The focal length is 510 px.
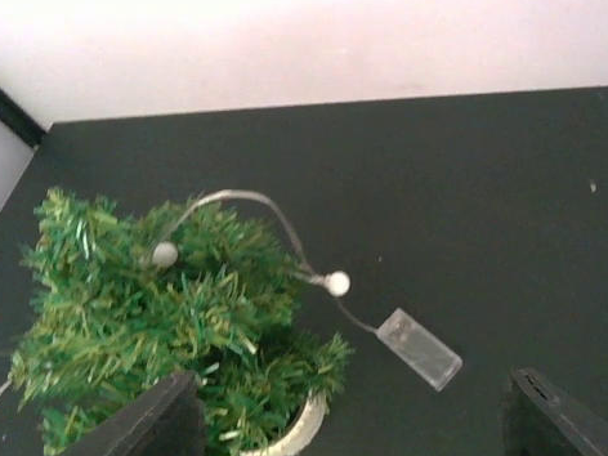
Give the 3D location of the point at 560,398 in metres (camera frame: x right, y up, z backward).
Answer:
(0.039, -0.026, -0.075)

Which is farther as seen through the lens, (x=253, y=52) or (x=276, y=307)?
(x=253, y=52)

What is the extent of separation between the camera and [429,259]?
0.506m

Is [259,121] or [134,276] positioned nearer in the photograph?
[134,276]

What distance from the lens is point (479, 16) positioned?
1.687 ft

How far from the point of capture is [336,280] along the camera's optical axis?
0.347 m

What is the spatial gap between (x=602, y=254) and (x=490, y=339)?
13.4cm

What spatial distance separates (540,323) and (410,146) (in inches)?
9.98

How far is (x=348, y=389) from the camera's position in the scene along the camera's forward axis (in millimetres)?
463

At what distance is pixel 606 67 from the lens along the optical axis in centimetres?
53.0

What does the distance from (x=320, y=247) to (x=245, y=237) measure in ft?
0.762

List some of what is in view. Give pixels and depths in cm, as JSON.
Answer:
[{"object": "tree", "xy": [164, 309], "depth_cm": 26.9}, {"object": "battery box", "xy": [420, 351], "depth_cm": 44.9}]

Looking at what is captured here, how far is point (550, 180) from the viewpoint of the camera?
0.508 metres

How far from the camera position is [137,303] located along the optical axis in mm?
279

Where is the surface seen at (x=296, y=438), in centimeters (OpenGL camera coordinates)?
(-0.5, -17.0, -40.9)

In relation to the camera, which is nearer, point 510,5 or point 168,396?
point 168,396

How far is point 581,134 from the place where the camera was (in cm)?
52.5

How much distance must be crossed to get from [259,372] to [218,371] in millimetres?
23
